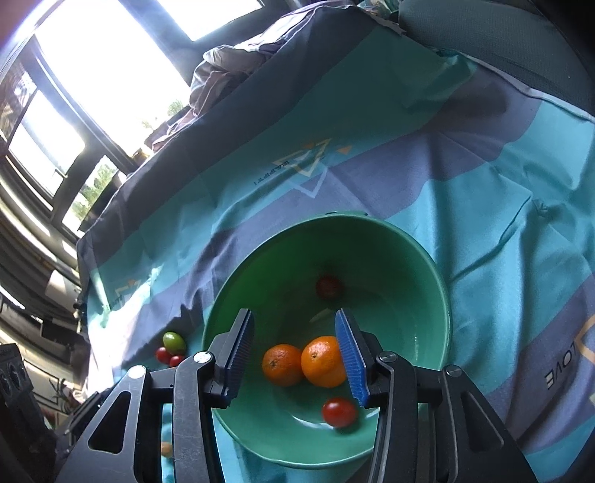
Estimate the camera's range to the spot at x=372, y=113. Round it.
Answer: 41 cm
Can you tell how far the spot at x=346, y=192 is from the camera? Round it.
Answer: 33 cm
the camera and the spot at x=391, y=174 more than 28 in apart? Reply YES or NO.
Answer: NO
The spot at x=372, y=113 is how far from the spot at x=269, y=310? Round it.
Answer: 44 cm
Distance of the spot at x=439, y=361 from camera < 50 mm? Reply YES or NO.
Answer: NO
